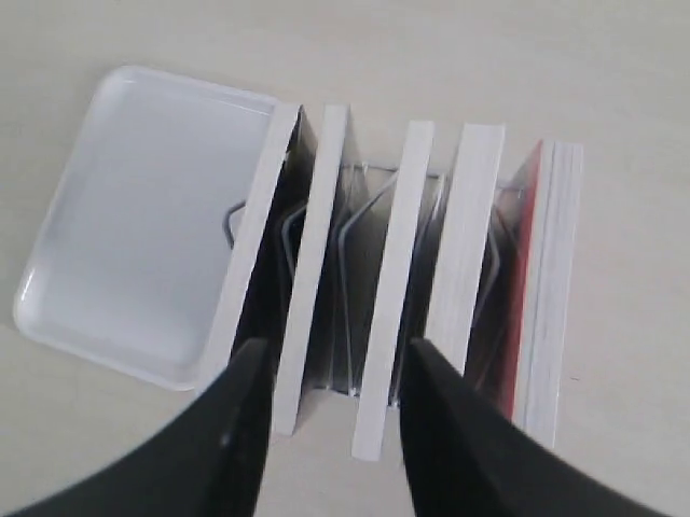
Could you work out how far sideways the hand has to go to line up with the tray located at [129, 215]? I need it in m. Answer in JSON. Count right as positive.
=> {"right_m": -0.184}
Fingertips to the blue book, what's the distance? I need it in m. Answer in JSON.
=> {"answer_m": 0.104}
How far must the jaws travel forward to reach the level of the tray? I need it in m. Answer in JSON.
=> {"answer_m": 0.348}
